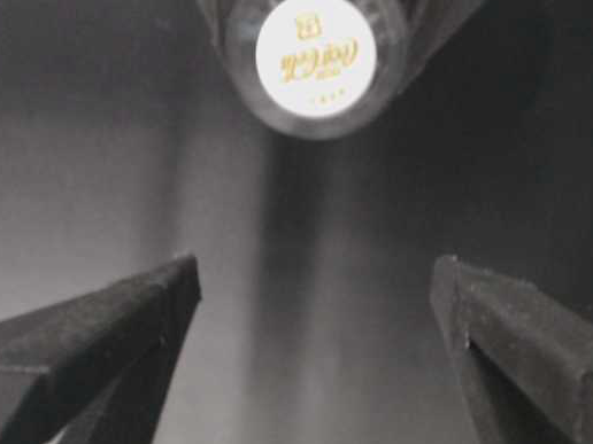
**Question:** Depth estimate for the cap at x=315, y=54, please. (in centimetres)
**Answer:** 19.4 centimetres

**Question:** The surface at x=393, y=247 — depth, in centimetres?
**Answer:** 40.6 centimetres

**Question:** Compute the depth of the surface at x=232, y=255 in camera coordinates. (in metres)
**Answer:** 0.410 metres

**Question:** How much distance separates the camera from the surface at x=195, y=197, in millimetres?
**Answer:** 403 millimetres

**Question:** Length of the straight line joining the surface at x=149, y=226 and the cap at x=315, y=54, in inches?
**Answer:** 9.2 inches

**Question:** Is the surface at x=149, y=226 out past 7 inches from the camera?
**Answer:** yes

